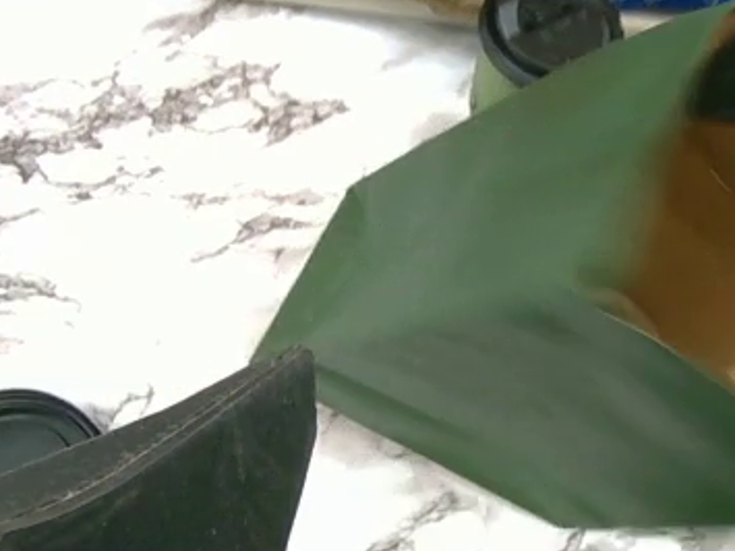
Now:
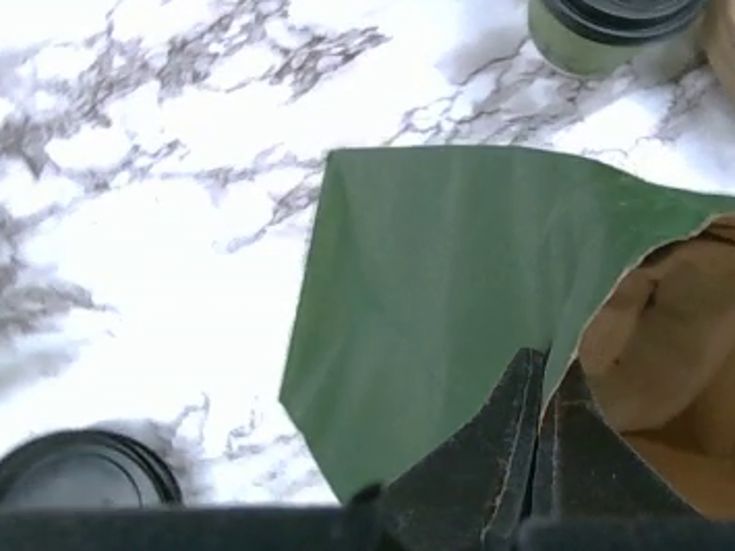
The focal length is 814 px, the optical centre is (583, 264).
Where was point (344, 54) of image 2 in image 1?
[314, 117]
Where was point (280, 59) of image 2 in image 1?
[259, 114]
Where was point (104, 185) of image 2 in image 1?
[86, 195]
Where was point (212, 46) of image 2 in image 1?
[202, 98]
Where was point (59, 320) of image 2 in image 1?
[18, 304]
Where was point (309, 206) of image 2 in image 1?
[271, 230]
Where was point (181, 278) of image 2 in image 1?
[143, 280]
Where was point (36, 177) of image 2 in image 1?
[24, 181]
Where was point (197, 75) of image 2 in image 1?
[186, 118]
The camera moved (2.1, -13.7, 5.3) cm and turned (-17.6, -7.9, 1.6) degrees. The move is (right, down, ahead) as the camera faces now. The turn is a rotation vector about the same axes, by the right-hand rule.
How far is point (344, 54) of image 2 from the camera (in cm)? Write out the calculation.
In image 1: (314, 117)
Lens distortion: small
Corrected for the turn = (314, 117) rotated by (17.6, 7.9, -1.6) degrees = (405, -148)
Parallax in y = -148 - 54 = -202 px
Pixels from centre = -148 - 264 = -412 px
Depth = (focal length · move down - pixels from centre · move ahead) / parallax = (814 · (-13.7) - (-412) · 5.3) / (-202) = (-11151.8 - (-2183.6)) / (-202) = -8968.2 / (-202) = 44.4 cm
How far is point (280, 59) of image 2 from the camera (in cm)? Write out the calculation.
In image 1: (259, 114)
Lens distortion: small
Corrected for the turn = (259, 114) rotated by (17.6, 7.9, -1.6) degrees = (348, -147)
Parallax in y = -147 - 59 = -206 px
Pixels from centre = -147 - 264 = -411 px
Depth = (focal length · move down - pixels from centre · move ahead) / parallax = (814 · (-13.7) - (-411) · 5.3) / (-206) = (-11151.8 - (-2178.3)) / (-206) = -8973.5 / (-206) = 43.6 cm
